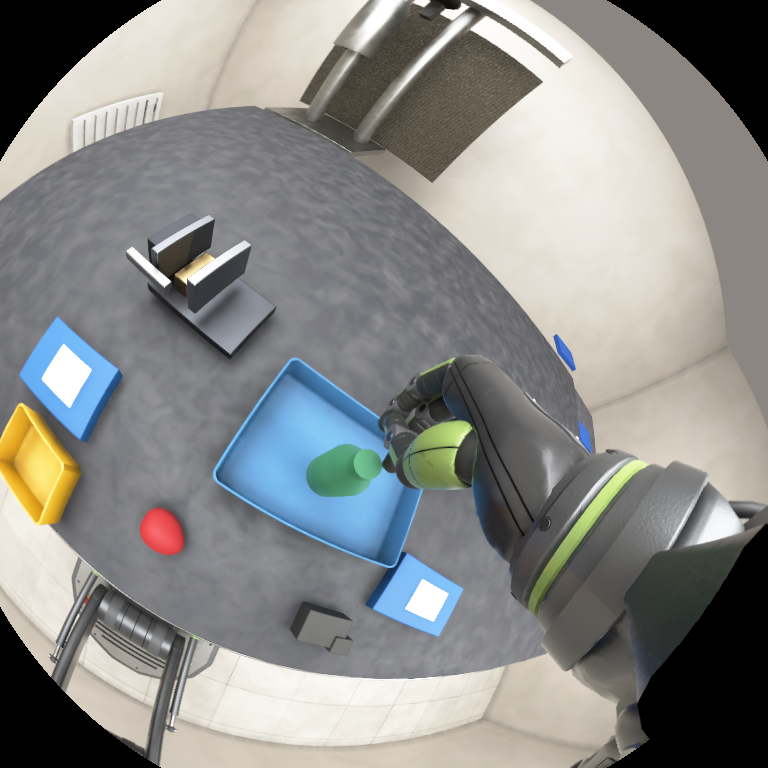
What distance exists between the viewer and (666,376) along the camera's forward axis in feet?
4.79

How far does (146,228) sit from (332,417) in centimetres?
43.4

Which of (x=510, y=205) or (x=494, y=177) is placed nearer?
(x=494, y=177)

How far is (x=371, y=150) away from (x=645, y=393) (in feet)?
9.24

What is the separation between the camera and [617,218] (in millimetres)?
961

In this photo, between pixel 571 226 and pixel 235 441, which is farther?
pixel 571 226

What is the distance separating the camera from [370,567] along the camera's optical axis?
0.935 ft

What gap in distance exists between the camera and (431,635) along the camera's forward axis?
0.910 feet

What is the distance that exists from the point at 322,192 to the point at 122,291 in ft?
1.62

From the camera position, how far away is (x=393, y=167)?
1.31 metres

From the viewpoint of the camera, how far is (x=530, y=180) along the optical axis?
107.8 cm

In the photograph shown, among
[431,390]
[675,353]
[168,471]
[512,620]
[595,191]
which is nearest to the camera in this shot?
[431,390]

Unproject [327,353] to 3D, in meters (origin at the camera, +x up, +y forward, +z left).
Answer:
(0.043, 0.370, 0.080)

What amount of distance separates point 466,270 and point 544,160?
3.739 ft

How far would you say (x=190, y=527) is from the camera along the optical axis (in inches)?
7.70

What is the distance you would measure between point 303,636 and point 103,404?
324 mm

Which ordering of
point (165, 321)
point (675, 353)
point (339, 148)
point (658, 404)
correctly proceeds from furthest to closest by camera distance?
point (658, 404) > point (675, 353) > point (339, 148) > point (165, 321)

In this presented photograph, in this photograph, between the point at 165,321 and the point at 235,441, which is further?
the point at 165,321

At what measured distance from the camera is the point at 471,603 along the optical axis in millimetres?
337

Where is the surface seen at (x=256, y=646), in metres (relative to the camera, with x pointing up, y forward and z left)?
(-0.291, 0.169, 0.141)

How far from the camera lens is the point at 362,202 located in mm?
593

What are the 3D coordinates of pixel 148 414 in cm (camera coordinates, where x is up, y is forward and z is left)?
(-3.3, 20.9, 25.4)

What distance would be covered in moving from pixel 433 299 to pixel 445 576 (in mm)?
548
